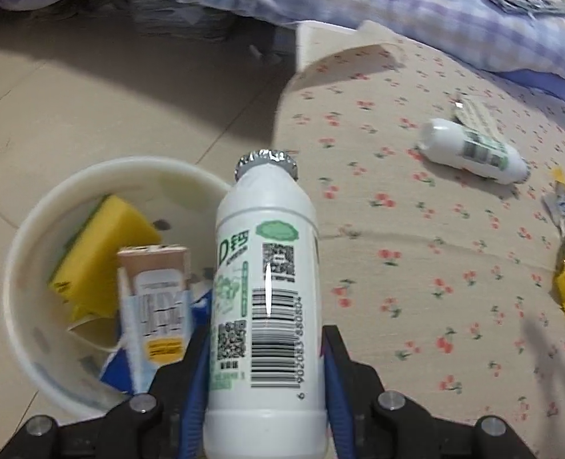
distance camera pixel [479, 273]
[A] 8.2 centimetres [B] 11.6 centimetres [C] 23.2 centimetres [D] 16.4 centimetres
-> C
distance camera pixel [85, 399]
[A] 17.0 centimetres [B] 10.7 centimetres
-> A
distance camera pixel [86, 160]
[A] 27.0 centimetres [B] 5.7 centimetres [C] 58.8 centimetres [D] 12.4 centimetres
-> C
